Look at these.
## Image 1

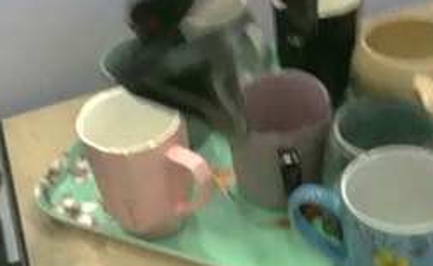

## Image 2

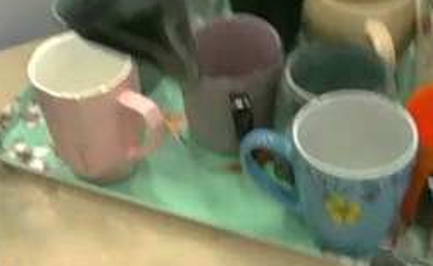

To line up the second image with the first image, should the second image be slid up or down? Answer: down
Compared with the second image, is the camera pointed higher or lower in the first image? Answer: higher
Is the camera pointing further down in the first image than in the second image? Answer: no
